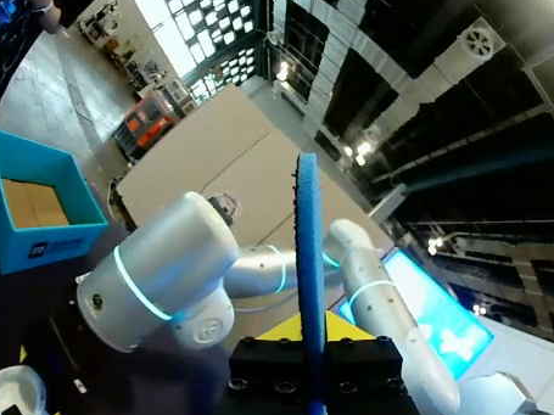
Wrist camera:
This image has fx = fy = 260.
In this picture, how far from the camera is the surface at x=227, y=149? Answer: 241.4 cm
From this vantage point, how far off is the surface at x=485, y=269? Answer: 629.7 cm
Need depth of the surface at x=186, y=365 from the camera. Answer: 66.7 cm
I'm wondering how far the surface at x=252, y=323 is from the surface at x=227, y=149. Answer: 160.0 cm
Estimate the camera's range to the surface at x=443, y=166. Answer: 573.7 cm
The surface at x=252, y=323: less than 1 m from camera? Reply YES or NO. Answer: NO
